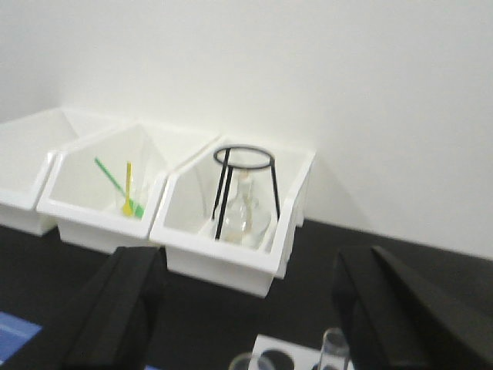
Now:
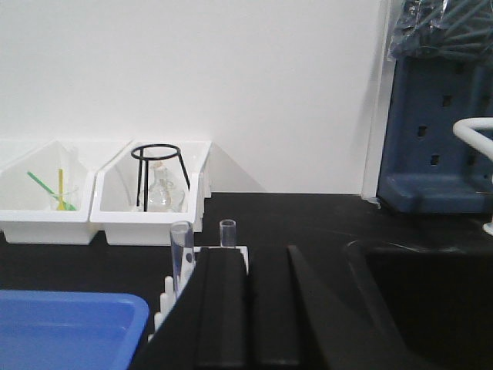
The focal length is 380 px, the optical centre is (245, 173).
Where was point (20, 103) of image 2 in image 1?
[106, 79]
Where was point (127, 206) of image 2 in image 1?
[200, 219]
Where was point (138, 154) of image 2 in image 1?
[222, 157]
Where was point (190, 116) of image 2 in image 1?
[294, 118]
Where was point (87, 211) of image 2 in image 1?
[148, 225]
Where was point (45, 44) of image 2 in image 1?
[139, 12]
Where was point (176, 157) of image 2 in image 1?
[268, 170]
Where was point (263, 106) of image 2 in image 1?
[394, 117]
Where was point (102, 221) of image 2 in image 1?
[163, 241]
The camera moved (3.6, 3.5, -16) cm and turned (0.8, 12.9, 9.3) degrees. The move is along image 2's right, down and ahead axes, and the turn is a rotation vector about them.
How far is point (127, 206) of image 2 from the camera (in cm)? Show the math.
In image 1: (200, 219)
Lens distortion: small
Without the rotation = (200, 219) rotated by (-0.8, -12.9, -9.3) degrees = (119, 241)
Parallax in y = 241 − 206 = 35 px
Pixels from centre = 241 − 173 = 68 px
Depth = (focal length × move down − pixels from centre × move ahead) ÷ parallax = (380 × 3.5 − 68 × (-16)) ÷ 35 = (1330 − (-1088)) ÷ 35 = 2418 ÷ 35 = 69.1 cm
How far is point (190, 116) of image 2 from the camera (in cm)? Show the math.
In image 1: (294, 118)
Lens distortion: small
Without the rotation = (294, 118) rotated by (-0.8, -12.9, -9.3) degrees = (199, 123)
Parallax in x = 199 − 190 = 9 px, too small to triangulate
Depth ≈ 74.7 cm
